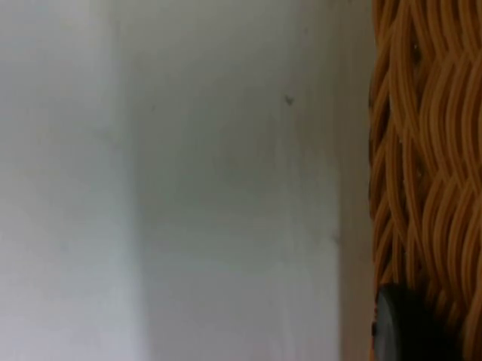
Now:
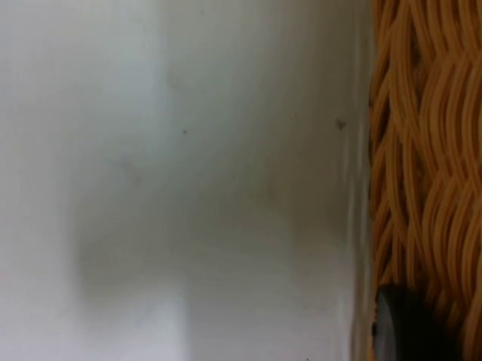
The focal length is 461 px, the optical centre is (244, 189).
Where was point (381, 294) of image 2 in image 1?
on the gripper
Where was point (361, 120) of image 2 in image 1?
[307, 98]
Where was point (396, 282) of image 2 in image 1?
on the gripper
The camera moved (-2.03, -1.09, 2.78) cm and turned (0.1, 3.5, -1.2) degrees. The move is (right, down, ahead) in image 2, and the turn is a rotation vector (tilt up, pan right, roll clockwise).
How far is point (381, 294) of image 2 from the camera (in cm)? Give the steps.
In image 1: it moves with the camera, so can't triangulate
Depth by eye ≈ 11.3 cm
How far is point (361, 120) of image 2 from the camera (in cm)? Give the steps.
In image 1: (307, 98)
Lens distortion: small
With the camera's turn undone = (307, 98) rotated by (-0.1, -3.5, 1.2) degrees = (280, 100)
Shift in x = 280 − 361 = -81 px
Pixels from centre = 280 − 244 = 36 px
Depth = (focal length × move right − pixels from centre × move ahead) ÷ shift = (461 × (-2.03) − 36 × 2.78) ÷ (-81) = (-935.83 − 100.08) ÷ (-81) = -1035.91 ÷ (-81) = 12.8 cm
